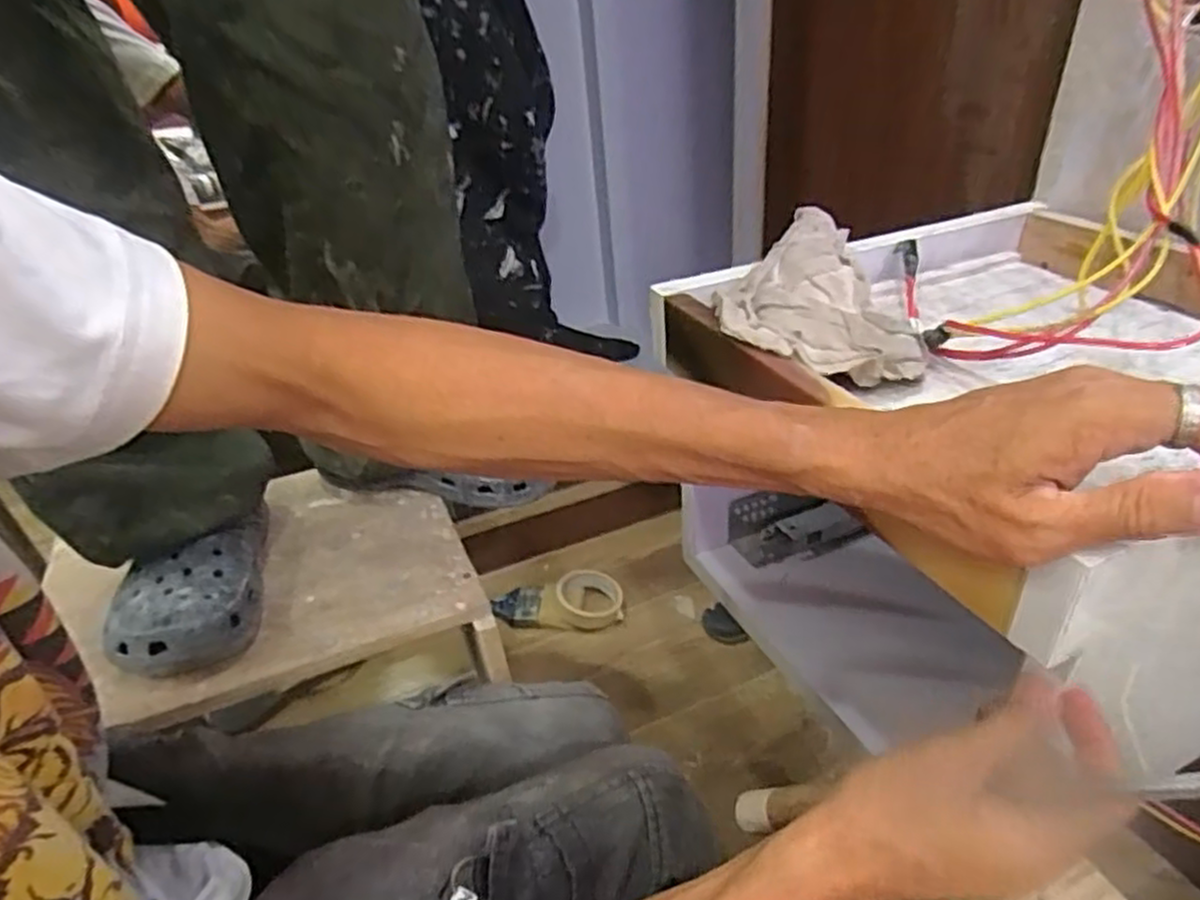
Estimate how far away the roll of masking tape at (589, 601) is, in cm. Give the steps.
Endpoints: (553, 600), (625, 600)
Physical size ≈ 10.2 cm
Apparent size = 625 − 553 = 72 px
Focal length ≈ 730 px
Depth = focal length × physical size / apparent size = 730 × 10.2 / 72 = 103.4 cm
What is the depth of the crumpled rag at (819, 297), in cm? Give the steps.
Endpoints: (777, 241), (921, 379)
Physical size ≈ 12.6 cm
Apparent size = √((921 − 777)² + (379 − 241)²) = 199 px
Depth = focal length × physical size / apparent size = 730 × 12.6 / 199 = 46.2 cm
